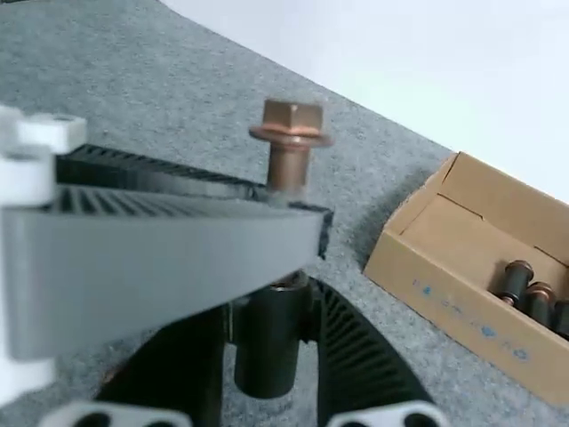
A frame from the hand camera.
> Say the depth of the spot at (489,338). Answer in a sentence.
From the lens, the spot at (489,338) is about 25.4 centimeters away.
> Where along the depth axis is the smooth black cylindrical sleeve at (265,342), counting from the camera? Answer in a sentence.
The smooth black cylindrical sleeve at (265,342) sits 11.9 centimeters from the camera.
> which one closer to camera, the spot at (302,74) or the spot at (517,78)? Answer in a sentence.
In this photo, of the spot at (302,74) and the spot at (517,78), the one closer to the camera is the spot at (517,78).
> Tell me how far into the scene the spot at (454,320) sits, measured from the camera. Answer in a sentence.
The camera depth at the spot at (454,320) is 26.4 centimeters.
